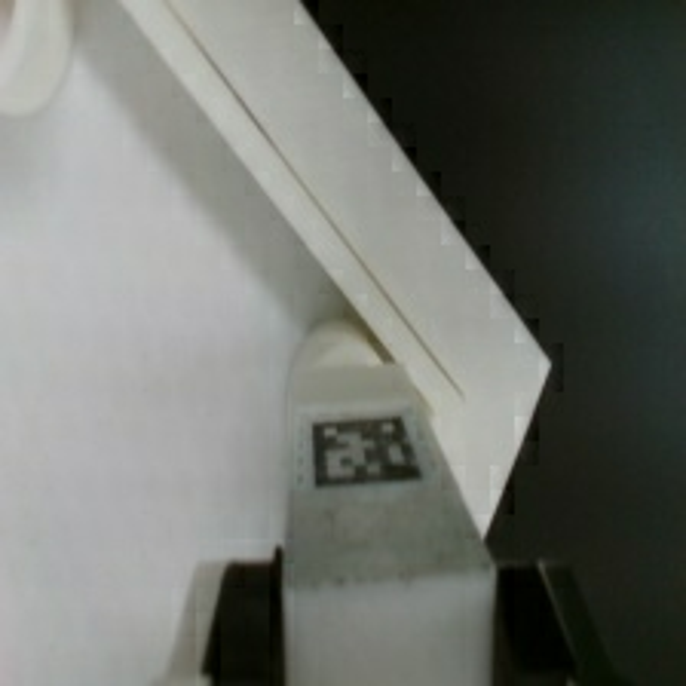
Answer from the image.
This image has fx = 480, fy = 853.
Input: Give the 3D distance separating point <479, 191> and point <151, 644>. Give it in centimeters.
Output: Roughly 13.9 centimeters in a straight line.
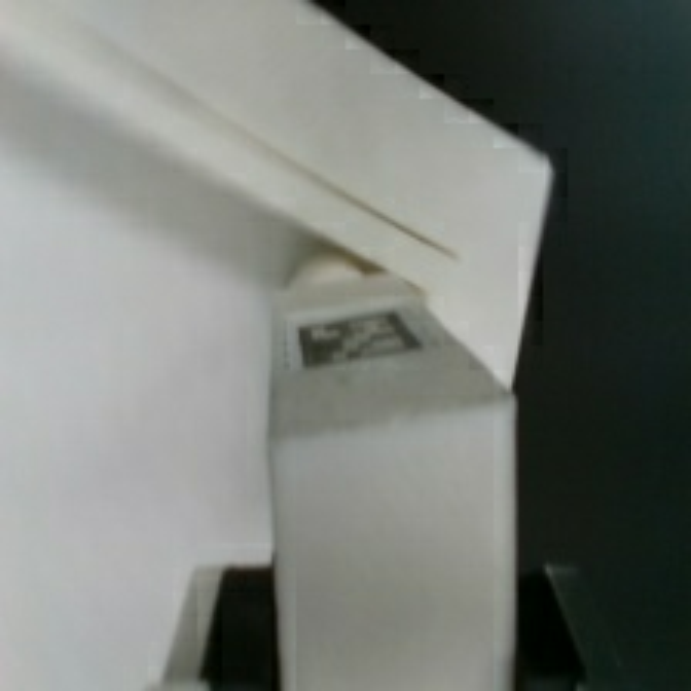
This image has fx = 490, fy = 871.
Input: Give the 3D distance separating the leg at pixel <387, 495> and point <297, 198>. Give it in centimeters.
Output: Roughly 6.4 centimeters in a straight line.
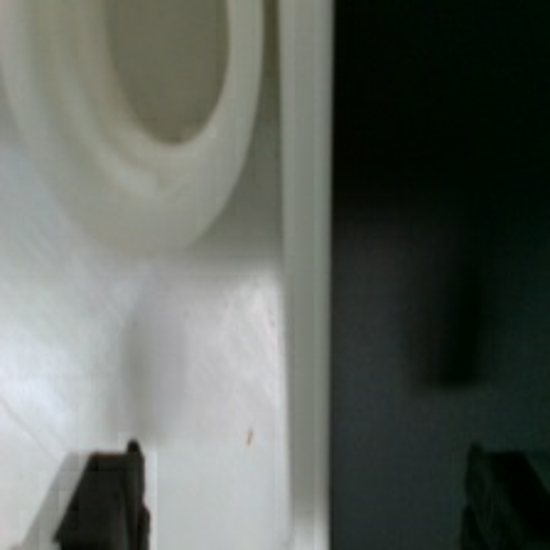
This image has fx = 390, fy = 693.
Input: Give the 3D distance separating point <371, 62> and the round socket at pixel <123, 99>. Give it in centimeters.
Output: Roughly 5.3 centimeters in a straight line.
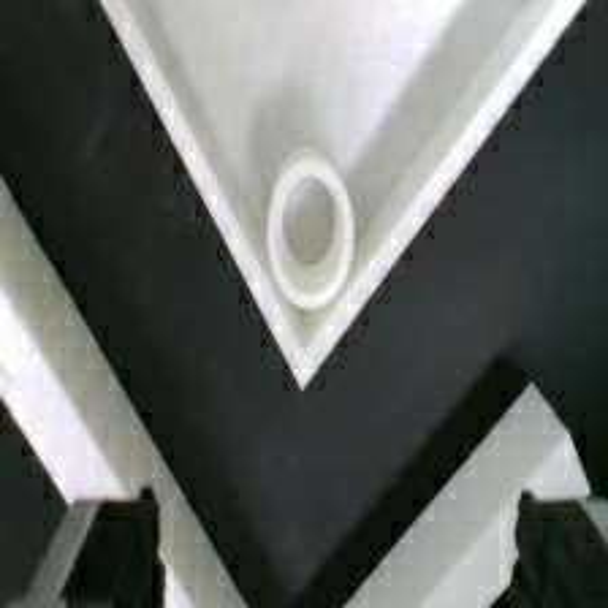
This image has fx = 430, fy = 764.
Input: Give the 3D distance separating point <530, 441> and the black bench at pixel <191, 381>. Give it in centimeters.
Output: Roughly 14.8 centimeters in a straight line.
